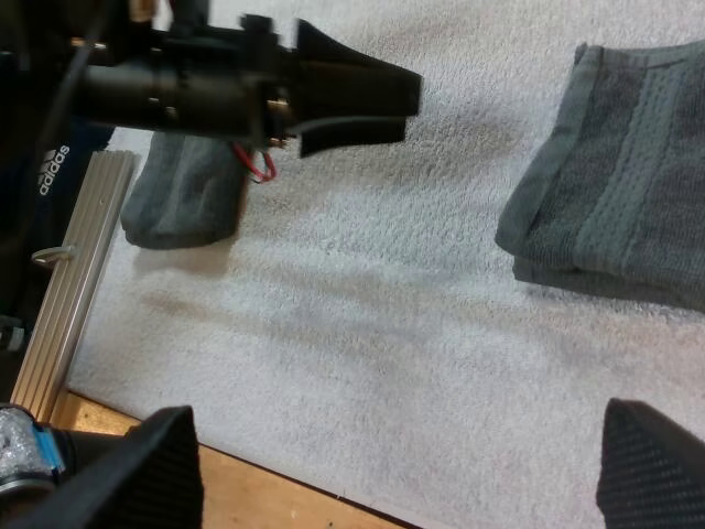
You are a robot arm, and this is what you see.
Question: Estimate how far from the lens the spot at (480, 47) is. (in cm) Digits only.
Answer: 48.6

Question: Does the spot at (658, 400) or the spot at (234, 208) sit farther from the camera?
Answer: spot at (234, 208)

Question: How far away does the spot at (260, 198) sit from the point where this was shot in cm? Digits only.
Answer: 60.8

